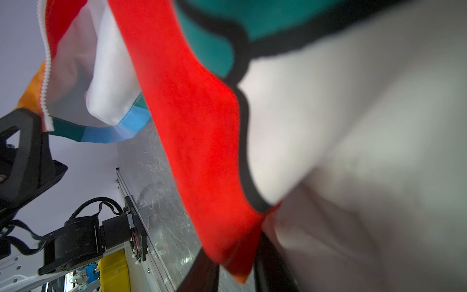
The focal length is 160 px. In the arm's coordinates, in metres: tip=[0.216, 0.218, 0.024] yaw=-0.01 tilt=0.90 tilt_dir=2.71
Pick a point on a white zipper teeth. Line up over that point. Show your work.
White zipper teeth: at (44, 92)
Going straight down, the gripper lands at: (249, 225)
Offset right in the image ≈ -0.169 m
Offset up in the image ≈ 0.084 m
Image right, in the arm's axes = (cos(yaw), sin(yaw)) = (cos(-0.01), sin(-0.01)) = (1.000, -0.010)
Image up, in the arm's axes = (-sin(yaw), cos(yaw)) = (0.010, 1.000)
Move = offset right · image right + offset up · image up = -0.169 · (1.000, -0.010) + 0.084 · (0.010, 1.000) = (-0.168, 0.086) m
Target = tip + move = (0.216, 0.218) + (-0.168, 0.086) = (0.048, 0.304) m
Length of the move = √((-0.168)² + 0.086²) = 0.189 m
Lined up already (within 0.02 m)? 0.189 ≥ 0.02, so no
